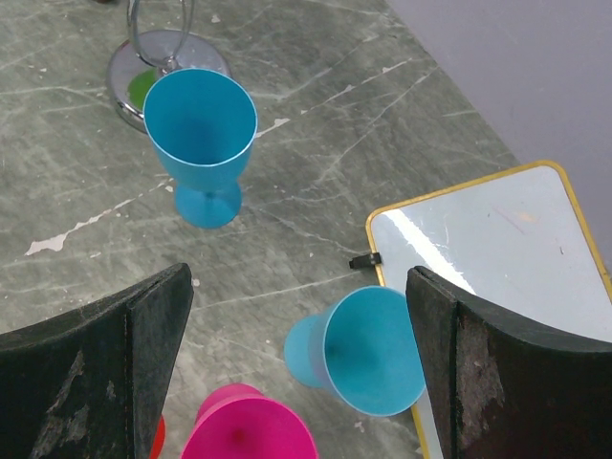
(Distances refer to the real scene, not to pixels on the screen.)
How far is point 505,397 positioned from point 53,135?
0.487 m

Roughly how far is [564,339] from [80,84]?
1.714 feet

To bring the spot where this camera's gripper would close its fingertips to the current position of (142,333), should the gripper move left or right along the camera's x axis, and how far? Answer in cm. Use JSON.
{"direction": "left", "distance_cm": 4.4}

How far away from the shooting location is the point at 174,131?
1.064 ft

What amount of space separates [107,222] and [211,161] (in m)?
0.133

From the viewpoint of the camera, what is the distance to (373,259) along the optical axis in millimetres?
417

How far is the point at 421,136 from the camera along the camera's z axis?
534 mm

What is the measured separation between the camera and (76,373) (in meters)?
0.073

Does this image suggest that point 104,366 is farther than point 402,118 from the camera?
No

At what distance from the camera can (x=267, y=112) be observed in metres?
0.486

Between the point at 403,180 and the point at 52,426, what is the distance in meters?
0.476

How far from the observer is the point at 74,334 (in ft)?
0.245

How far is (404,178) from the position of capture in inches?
19.85

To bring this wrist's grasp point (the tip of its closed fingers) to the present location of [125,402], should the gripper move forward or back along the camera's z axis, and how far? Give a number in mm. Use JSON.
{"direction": "back", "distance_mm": 56}

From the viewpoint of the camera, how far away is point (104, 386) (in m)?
0.083

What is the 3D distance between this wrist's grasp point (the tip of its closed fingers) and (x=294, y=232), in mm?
294

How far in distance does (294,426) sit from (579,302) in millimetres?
294

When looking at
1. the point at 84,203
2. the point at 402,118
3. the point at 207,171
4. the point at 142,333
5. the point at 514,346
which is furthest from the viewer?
the point at 402,118

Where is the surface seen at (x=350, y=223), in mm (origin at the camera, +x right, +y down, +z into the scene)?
(46, -4, 464)

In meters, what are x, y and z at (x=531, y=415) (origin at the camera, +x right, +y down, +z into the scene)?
(0.040, 0.035, 0.069)

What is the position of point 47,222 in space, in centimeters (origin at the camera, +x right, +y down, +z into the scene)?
(-27.3, -0.5, 38.2)

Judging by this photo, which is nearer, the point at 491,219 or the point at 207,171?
the point at 207,171

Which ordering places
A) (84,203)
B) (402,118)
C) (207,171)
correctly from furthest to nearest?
(402,118) → (84,203) → (207,171)

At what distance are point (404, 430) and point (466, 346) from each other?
0.366 m

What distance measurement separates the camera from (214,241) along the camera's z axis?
0.417m

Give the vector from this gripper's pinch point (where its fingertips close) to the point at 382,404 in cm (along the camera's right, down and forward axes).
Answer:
(5.1, 10.7, 11.1)

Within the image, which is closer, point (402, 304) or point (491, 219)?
point (402, 304)
